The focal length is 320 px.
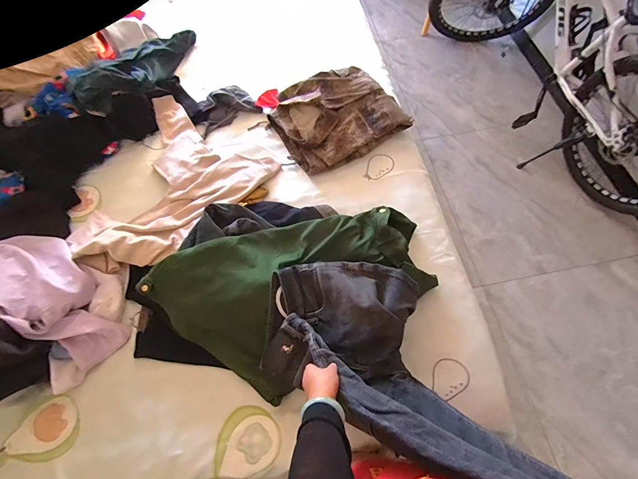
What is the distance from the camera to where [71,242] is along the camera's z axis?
0.931 m

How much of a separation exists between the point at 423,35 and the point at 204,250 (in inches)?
82.26

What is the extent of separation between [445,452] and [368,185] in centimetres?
70.5

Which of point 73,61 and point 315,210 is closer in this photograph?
point 315,210

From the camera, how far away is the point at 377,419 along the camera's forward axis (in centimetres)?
50.9

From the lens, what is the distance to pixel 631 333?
127.3 centimetres

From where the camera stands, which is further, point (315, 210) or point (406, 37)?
point (406, 37)

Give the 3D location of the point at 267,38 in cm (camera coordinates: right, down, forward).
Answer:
(-21.5, -83.5, 132.6)

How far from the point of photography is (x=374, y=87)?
1.073 m

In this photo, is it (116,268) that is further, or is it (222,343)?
(116,268)

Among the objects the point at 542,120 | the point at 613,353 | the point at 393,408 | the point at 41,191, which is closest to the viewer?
the point at 393,408

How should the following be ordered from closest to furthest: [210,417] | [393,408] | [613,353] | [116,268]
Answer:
[393,408] → [210,417] → [116,268] → [613,353]

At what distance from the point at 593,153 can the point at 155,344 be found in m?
2.019

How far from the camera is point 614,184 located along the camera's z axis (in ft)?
4.991

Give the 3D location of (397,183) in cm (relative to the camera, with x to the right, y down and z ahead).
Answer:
(23.9, -17.2, 97.6)

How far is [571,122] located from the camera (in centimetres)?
150.7

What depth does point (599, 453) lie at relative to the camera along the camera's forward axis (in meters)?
1.076

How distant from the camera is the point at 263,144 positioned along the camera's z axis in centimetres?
107.0

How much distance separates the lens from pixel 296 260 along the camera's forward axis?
811 millimetres

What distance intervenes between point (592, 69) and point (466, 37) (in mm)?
899

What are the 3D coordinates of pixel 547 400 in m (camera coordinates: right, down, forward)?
(0.835, 0.589, 1.167)

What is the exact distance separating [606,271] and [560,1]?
1.167m

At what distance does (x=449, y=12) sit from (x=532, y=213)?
50.80 inches
